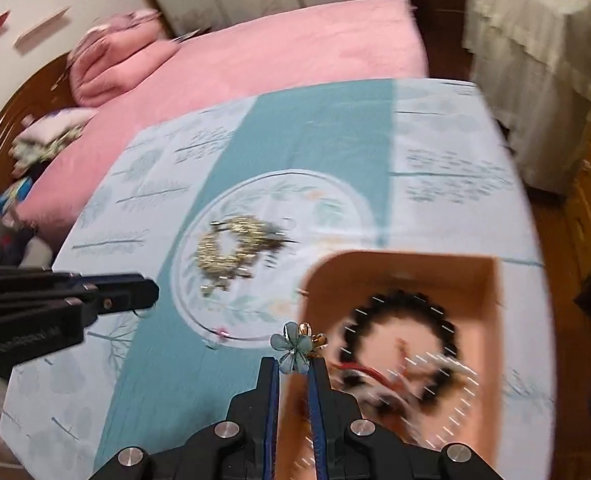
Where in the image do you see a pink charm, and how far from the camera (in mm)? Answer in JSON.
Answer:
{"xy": [220, 333], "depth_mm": 257}

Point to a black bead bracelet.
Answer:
(399, 300)

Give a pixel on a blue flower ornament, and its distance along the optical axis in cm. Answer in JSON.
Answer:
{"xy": [291, 347], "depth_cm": 13.0}

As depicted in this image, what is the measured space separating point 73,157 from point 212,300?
1.343m

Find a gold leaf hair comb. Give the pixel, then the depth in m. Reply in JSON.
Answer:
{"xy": [232, 248], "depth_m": 0.310}

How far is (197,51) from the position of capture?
1.525 metres

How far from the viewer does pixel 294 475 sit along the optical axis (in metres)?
0.167

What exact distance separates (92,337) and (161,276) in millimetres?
118

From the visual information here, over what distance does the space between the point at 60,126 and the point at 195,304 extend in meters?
1.723

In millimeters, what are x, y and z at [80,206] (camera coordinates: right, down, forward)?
(-698, -139, 854)

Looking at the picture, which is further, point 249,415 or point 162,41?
point 162,41

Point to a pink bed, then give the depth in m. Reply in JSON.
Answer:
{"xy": [277, 58], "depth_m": 0.974}

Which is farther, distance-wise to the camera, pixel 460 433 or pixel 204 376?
pixel 204 376

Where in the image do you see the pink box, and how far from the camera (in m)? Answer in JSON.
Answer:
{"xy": [493, 288], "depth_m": 0.176}

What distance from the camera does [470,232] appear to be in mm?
248

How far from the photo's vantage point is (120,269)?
1.153 ft

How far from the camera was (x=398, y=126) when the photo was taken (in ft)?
1.182

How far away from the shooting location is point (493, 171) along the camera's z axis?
283 millimetres

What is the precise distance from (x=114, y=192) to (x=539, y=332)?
1.993ft

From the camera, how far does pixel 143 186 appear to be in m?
0.450

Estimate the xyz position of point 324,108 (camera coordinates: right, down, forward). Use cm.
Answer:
(4.2, -19.3, 42.8)

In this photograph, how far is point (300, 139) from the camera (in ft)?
1.289

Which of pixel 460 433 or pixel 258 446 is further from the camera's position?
pixel 460 433
